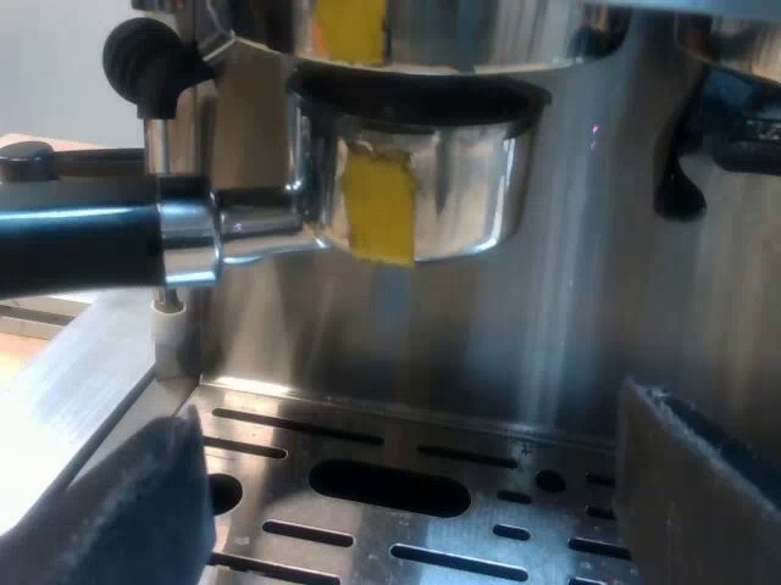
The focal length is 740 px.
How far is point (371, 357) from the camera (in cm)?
28.4
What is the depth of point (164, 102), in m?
0.238
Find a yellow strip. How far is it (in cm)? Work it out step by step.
Location: (376, 207)
Endpoints: (378, 152), (378, 262)
Apparent span = 262 − 152 = 110 px
Physical span ≈ 2.5 cm
Distance = focal length × physical span / apparent span = 740 × 2.5 / 110 = 16.8 cm
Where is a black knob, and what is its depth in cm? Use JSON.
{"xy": [144, 61], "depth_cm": 23.2}
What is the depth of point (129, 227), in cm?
16.2
